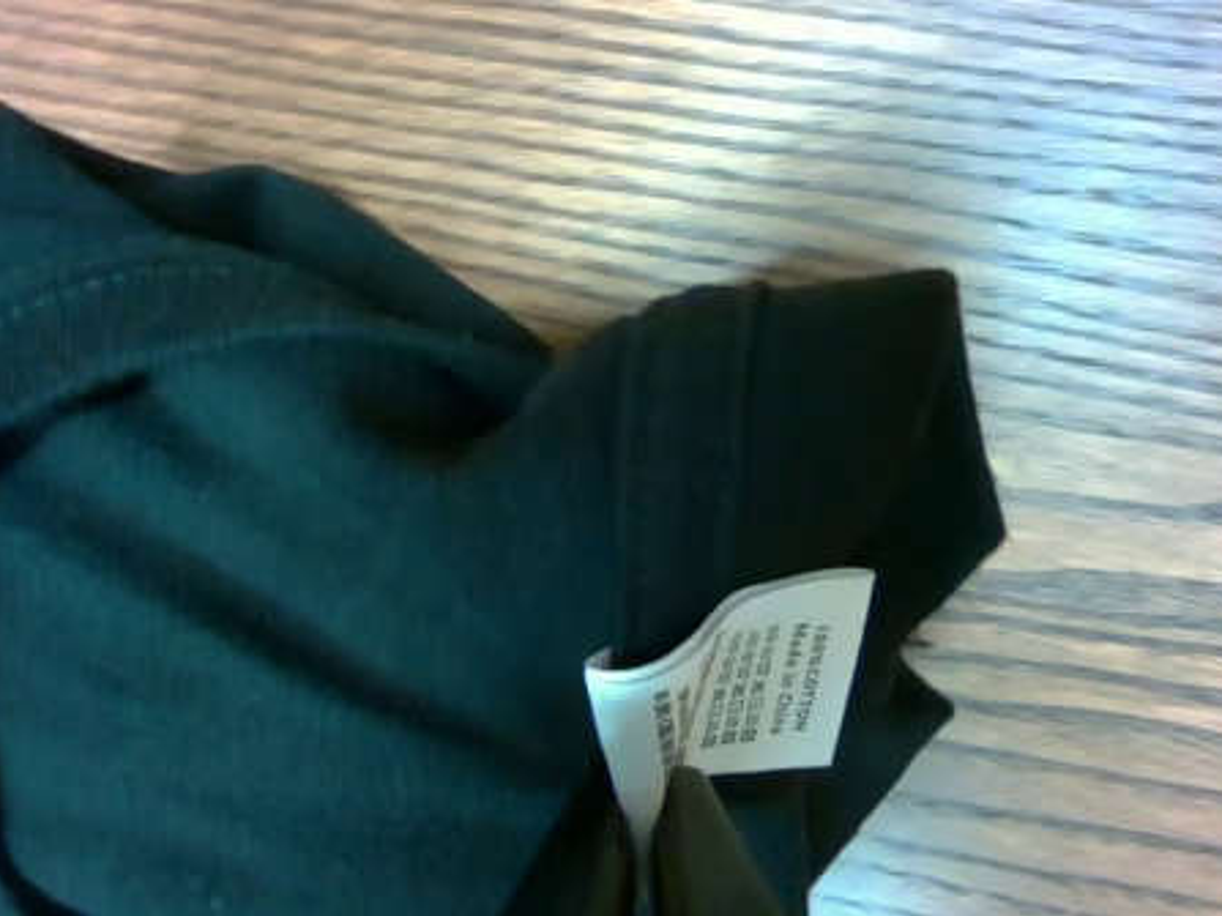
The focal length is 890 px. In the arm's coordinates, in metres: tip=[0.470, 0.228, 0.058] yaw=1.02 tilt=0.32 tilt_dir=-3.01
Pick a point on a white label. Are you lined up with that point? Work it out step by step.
White label: at (731, 709)
Spot straight below the gripper: (716, 623)
Offset right in the image ≈ 0.010 m
Offset up in the image ≈ 0.011 m (as if seen from straight overhead; perspective puts the point's pixel below the landing spot)
Image right, in the arm's axes = (cos(yaw), sin(yaw)) = (cos(1.02), sin(1.02)) = (0.523, 0.852)
Image up, in the arm's axes = (-sin(yaw), cos(yaw)) = (-0.852, 0.523)
Move = offset right * image right + offset up * image up = 0.010 * (0.523, 0.852) + 0.011 * (-0.852, 0.523) = (-0.004, 0.014) m
Goal = tip + move = (0.470, 0.228) + (-0.004, 0.014) = (0.466, 0.242) m
Distance to move = sqrt((-0.004)^2 + 0.014^2) = 0.015 m
Lined up (within 0.02 m)? 0.015 < 0.02, so yes
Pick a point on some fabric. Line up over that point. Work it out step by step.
Fabric: at (250, 529)
Spot straight below the gripper: (716, 623)
Offset right in the image ≈ -0.056 m
Offset up in the image ≈ 0.026 m
Image right, in the arm's axes = (cos(yaw), sin(yaw)) = (cos(1.02), sin(1.02)) = (0.523, 0.852)
Image up, in the arm's axes = (-sin(yaw), cos(yaw)) = (-0.852, 0.523)
Move = offset right * image right + offset up * image up = -0.056 * (0.523, 0.852) + 0.026 * (-0.852, 0.523) = (-0.051, -0.034) m
Goal = tip + move = (0.470, 0.228) + (-0.051, -0.034) = (0.419, 0.194) m
Distance to move = sqrt((-0.051)^2 + (-0.034)^2) = 0.061 m
Already lined up (within 0.02 m)? 0.061 >= 0.02, so no
